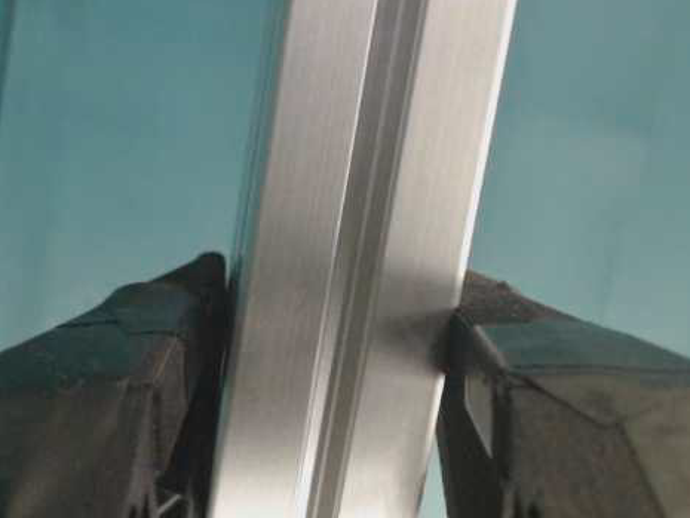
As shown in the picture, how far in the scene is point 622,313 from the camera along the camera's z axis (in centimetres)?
52.1

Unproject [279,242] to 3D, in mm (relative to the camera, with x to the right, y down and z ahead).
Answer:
(-8, -2, 119)

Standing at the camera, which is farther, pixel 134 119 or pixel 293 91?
pixel 134 119

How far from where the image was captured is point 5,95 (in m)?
0.463

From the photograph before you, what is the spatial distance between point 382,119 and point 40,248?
1.296ft

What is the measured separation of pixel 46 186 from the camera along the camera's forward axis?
474 millimetres

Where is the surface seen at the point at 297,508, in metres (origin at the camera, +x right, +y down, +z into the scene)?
(-0.006, 0.033, 0.128)

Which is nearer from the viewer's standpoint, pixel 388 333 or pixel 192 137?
pixel 388 333

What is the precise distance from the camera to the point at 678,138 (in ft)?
1.662

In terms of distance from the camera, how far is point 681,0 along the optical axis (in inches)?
19.43

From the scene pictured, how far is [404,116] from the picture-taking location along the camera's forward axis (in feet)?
0.385

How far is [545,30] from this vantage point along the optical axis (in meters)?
0.491

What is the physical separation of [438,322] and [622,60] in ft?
1.354

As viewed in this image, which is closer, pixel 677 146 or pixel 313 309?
pixel 313 309

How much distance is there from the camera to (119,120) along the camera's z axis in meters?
0.473

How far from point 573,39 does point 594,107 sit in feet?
0.124

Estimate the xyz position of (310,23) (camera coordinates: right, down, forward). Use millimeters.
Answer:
(-4, -29, 113)

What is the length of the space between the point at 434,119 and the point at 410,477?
1.91 inches

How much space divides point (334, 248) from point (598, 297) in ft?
1.388

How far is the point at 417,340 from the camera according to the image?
0.407 feet

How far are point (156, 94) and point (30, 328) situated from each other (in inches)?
5.29
